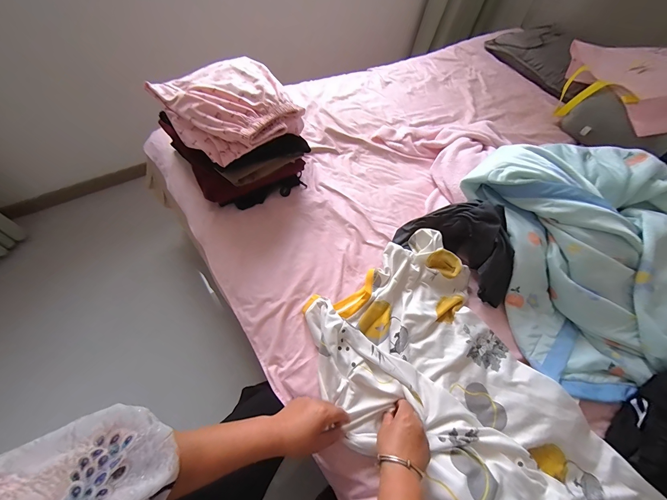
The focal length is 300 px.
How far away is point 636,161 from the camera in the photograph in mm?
704

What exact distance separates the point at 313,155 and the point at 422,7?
1369 mm

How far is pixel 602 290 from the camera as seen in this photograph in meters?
0.640

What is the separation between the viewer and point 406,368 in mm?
572

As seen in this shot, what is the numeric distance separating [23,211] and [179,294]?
0.675 metres

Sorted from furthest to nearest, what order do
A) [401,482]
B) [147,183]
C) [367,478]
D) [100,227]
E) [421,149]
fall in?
[100,227]
[147,183]
[421,149]
[367,478]
[401,482]

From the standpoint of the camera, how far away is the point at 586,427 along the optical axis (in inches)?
21.91

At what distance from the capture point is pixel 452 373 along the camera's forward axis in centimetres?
57.3

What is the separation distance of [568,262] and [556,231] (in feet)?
0.234

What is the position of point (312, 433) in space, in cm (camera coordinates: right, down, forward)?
(-3.0, 26.5, 43.2)

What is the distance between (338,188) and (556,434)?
66.9 centimetres

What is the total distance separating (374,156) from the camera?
890 mm

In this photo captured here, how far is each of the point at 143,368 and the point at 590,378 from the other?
5.099 ft

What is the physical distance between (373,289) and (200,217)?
450 millimetres

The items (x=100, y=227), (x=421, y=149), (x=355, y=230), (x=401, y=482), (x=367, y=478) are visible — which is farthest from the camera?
(x=100, y=227)

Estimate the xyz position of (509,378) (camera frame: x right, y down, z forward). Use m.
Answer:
(0.336, 0.246, 0.571)

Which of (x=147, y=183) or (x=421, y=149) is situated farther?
(x=147, y=183)

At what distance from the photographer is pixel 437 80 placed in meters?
1.168

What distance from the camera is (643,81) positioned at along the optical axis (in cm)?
96.9

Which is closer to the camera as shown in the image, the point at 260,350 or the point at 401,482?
the point at 401,482

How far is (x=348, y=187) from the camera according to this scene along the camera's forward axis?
2.640 feet

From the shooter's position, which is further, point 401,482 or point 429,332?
point 429,332

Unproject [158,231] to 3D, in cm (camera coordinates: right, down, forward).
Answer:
(-69.8, -7.5, 119.3)
